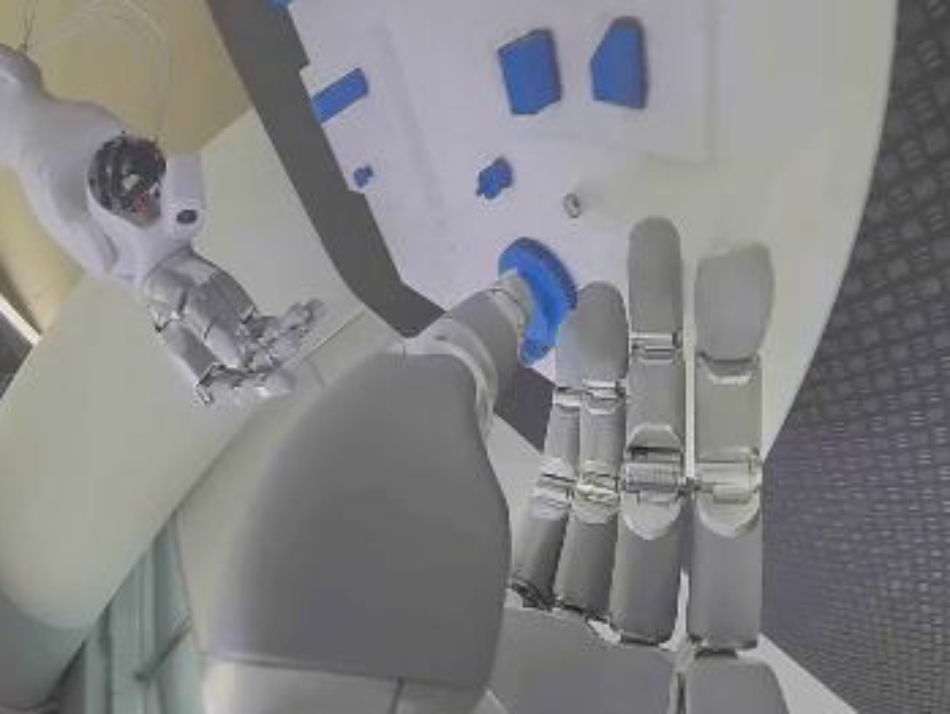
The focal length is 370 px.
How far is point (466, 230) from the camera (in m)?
0.241
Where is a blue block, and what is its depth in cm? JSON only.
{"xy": [529, 69], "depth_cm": 10.7}
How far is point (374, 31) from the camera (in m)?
0.171
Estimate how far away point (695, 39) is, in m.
0.075
